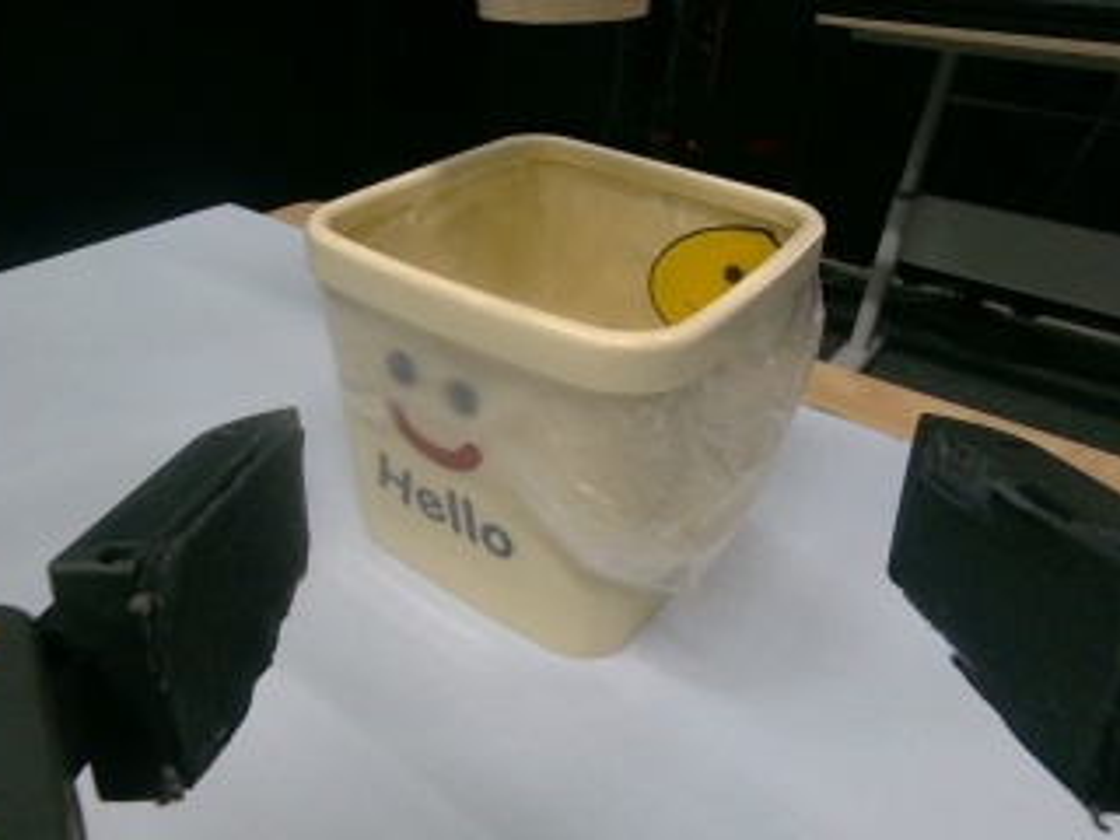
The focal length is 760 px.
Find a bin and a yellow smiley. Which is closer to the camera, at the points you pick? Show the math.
Bin: pixel (572, 376), depth ≈ 21.8 cm
Yellow smiley: pixel (712, 253), depth ≈ 33.6 cm
Compare the depths: 21.8 < 33.6
Closer: bin
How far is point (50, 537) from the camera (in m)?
0.34
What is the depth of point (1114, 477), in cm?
44.3
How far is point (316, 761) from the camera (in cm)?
26.1
